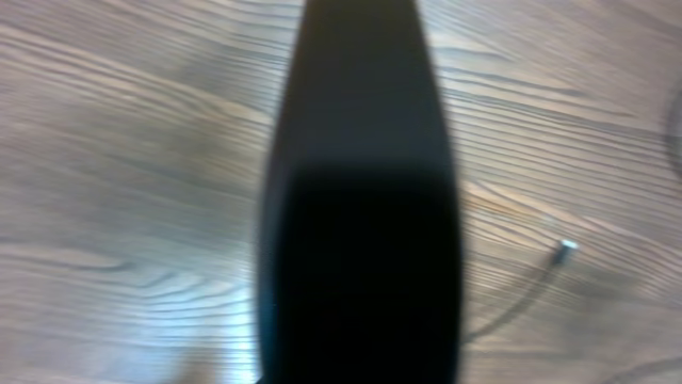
shallower of the surface at column 637, row 88 and the surface at column 176, row 160 - The surface at column 176, row 160
shallower of the surface at column 509, row 274 and the surface at column 54, row 216 - The surface at column 54, row 216
shallower of the surface at column 276, row 92 and the surface at column 530, row 109 - The surface at column 276, row 92
the surface at column 185, row 290 camera range - 319 mm
3D dist the surface at column 185, row 290 to the surface at column 637, row 88 - 505 mm
3D dist the surface at column 509, row 274 to the surface at column 276, row 92 - 314 mm
